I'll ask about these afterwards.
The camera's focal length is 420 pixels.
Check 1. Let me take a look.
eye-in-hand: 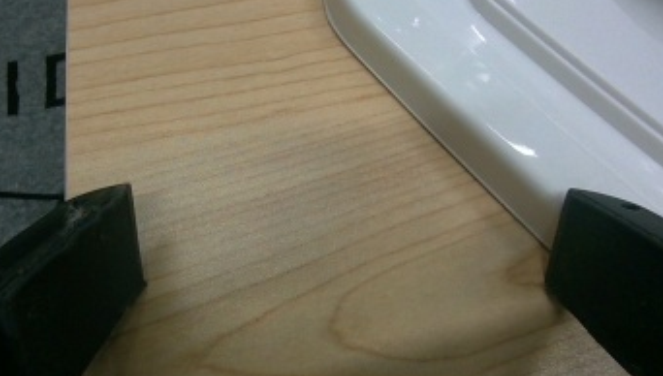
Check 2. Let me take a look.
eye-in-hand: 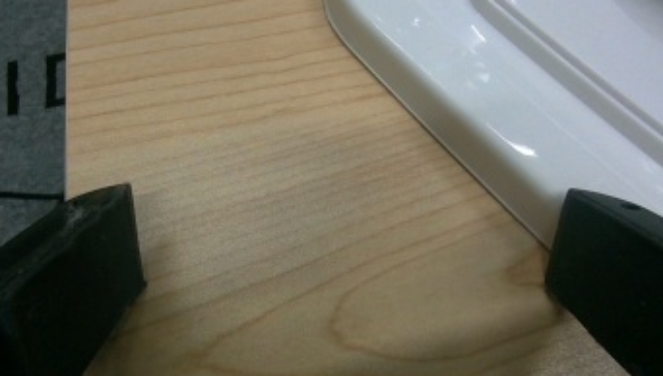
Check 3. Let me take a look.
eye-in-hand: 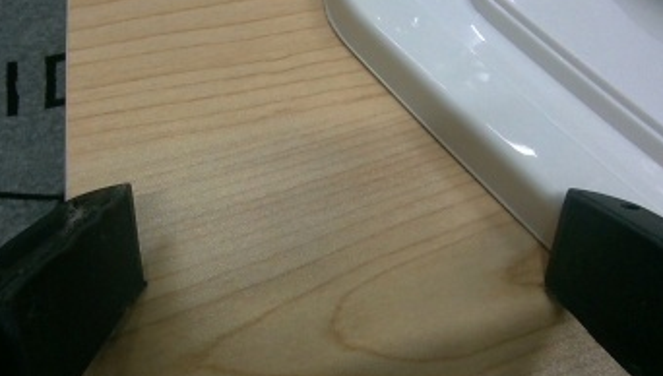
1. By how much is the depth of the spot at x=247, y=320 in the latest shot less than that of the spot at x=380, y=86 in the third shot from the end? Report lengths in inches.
1.1 inches
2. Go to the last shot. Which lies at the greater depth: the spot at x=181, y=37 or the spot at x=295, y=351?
the spot at x=181, y=37
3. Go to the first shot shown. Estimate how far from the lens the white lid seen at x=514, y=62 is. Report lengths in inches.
4.8 inches
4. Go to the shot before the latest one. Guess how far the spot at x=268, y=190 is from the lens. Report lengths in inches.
4.2 inches
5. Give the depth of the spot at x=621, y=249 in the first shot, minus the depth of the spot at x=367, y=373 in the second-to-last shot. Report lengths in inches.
-0.8 inches
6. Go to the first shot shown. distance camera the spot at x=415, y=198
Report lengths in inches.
4.3 inches
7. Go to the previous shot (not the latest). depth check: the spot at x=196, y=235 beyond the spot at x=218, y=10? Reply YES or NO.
NO
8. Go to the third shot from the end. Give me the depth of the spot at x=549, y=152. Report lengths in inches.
3.9 inches
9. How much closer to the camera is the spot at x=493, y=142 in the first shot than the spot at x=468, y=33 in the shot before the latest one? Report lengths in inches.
0.9 inches
